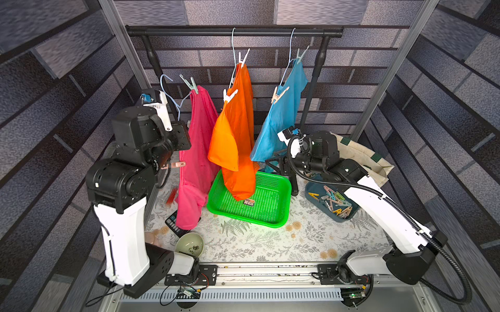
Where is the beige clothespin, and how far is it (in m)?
(276, 96), 0.603 m
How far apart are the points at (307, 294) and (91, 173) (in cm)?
80.1
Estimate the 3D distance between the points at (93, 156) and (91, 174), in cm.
47.1
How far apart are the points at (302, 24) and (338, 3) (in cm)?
14.5
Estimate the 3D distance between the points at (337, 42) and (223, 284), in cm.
112.4
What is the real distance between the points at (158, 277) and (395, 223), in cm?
54.4
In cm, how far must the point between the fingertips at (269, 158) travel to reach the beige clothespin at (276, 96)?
20.8
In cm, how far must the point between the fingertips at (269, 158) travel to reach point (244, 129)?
22.1
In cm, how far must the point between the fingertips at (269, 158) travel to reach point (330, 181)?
23.4
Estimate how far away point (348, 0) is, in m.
0.728
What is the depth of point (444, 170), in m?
0.663
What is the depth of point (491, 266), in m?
0.539
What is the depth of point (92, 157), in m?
0.652
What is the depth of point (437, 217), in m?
0.691
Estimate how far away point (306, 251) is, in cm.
81.2
